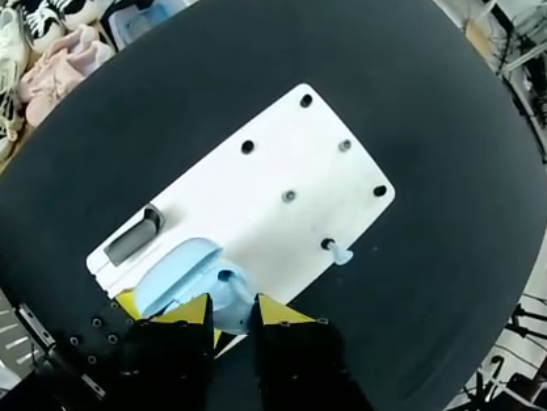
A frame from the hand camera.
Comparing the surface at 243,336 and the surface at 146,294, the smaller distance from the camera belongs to the surface at 146,294.
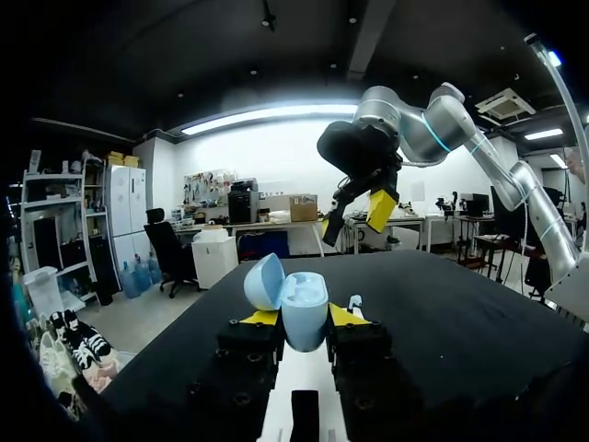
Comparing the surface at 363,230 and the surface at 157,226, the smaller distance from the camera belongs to the surface at 157,226.
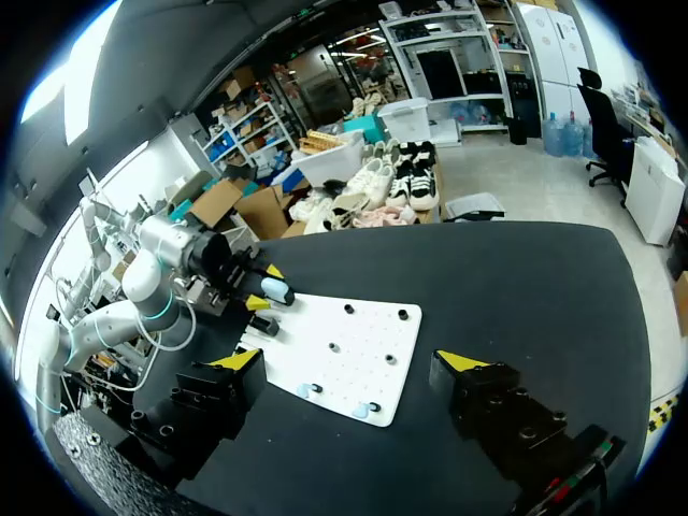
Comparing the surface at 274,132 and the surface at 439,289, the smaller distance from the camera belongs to the surface at 439,289.
